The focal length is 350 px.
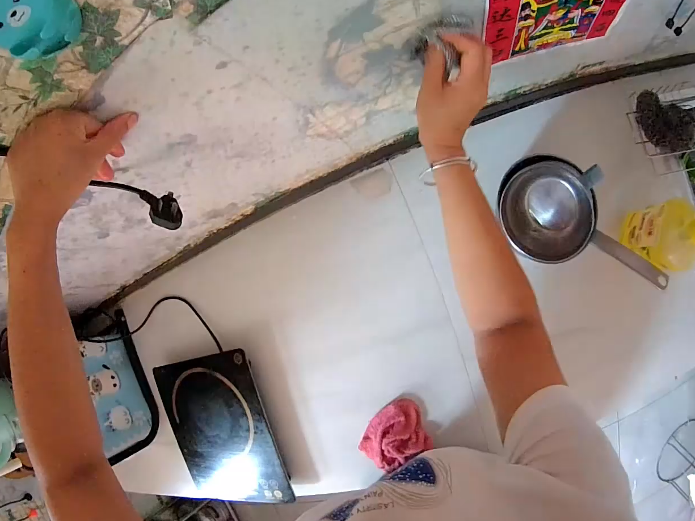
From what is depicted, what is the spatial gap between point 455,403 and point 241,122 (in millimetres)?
563

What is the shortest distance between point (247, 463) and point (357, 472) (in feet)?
0.768

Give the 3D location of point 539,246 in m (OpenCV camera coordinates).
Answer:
(0.276, -0.024, 0.451)

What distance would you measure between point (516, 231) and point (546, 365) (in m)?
0.225

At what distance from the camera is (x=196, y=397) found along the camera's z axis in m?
0.665

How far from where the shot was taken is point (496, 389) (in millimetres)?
297

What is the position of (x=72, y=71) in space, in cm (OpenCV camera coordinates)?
(-18.8, -14.1, 16.2)

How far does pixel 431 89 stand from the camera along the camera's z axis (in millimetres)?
313

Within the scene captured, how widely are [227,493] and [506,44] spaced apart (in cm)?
98.9

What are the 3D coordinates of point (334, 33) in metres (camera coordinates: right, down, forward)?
(-0.007, -0.198, 0.258)

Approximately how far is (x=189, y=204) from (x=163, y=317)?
0.451 metres

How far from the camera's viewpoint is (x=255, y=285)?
2.259 feet

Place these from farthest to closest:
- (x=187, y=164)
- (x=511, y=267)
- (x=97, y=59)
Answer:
(x=187, y=164)
(x=511, y=267)
(x=97, y=59)

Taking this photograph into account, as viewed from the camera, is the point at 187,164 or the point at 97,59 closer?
the point at 97,59

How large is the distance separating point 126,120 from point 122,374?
75.9 cm

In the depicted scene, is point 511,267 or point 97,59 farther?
point 511,267

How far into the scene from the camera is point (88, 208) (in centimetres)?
34.1

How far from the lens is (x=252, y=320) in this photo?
0.693 m

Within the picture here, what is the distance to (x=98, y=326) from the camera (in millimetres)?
777

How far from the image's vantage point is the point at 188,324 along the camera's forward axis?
788 mm

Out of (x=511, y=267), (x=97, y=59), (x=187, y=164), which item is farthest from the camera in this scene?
(x=187, y=164)

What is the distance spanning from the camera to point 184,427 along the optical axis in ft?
2.252
